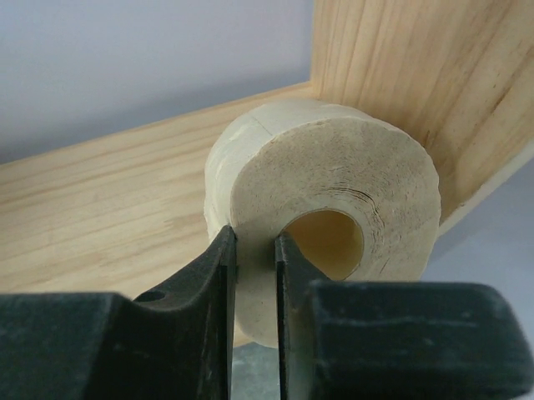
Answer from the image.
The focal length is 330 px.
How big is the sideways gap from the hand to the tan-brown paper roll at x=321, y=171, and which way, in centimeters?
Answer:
The arm's lateral step to align the jaws with the tan-brown paper roll at x=321, y=171 is 2.1 cm to the right.
